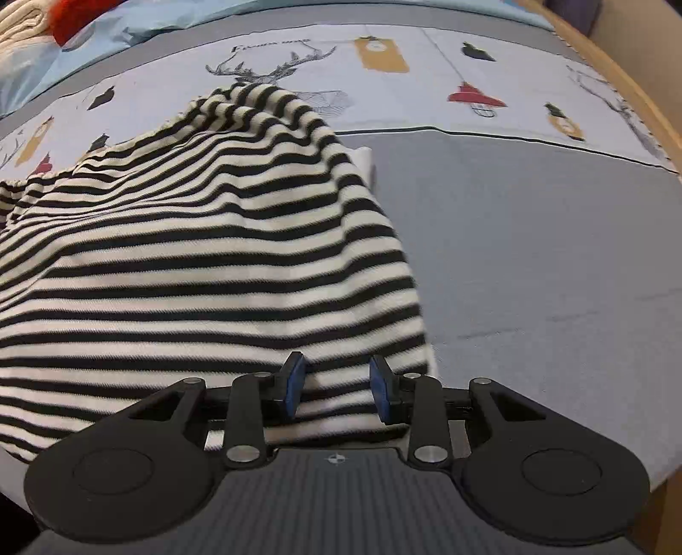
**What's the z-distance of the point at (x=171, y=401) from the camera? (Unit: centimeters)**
7.9 cm

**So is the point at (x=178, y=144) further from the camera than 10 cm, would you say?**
yes

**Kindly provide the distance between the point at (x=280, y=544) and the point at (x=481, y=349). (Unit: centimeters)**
18.1 cm

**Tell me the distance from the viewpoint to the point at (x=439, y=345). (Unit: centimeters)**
18.8 cm

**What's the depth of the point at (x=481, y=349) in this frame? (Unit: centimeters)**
18.7 cm

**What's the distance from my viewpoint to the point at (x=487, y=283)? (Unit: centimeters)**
20.5 cm

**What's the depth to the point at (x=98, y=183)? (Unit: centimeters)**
20.2 cm

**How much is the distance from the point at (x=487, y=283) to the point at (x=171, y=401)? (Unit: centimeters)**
20.0 cm

